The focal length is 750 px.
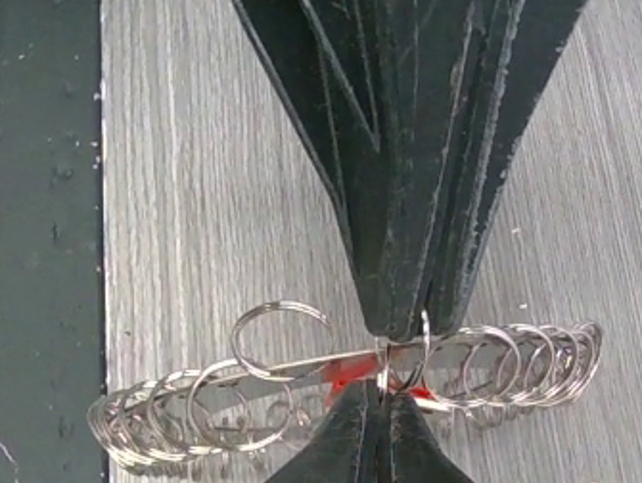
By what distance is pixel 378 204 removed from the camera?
0.440ft

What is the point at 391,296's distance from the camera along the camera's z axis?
0.136 meters

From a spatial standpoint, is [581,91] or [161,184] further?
[581,91]

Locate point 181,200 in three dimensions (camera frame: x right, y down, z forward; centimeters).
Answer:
(-5.7, -1.6, 32.2)

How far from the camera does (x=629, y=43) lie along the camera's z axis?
14.35 inches

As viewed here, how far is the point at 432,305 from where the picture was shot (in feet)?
0.456

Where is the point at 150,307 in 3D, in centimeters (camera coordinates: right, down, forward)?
(-6.7, 2.7, 30.5)

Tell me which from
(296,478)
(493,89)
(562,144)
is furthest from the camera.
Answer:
(562,144)

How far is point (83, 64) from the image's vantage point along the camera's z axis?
341 millimetres

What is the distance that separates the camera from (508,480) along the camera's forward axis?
0.288m

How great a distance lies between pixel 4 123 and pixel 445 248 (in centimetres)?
25.3

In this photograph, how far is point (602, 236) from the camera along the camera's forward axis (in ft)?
1.073

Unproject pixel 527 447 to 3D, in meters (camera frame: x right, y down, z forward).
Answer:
(0.084, 0.084, 0.293)

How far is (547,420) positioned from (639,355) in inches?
2.04

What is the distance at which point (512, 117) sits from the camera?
12.1cm

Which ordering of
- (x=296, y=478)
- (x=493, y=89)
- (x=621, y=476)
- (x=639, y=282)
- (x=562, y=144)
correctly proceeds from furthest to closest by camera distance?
(x=562, y=144)
(x=639, y=282)
(x=621, y=476)
(x=493, y=89)
(x=296, y=478)

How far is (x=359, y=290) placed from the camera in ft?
0.485

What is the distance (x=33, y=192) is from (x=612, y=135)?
25.5 centimetres

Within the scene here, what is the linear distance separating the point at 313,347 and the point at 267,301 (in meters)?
0.027

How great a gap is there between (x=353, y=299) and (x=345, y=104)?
0.176 meters

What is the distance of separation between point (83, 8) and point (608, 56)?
24.3 cm

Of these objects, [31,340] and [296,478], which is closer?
[296,478]

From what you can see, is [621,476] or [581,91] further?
[581,91]
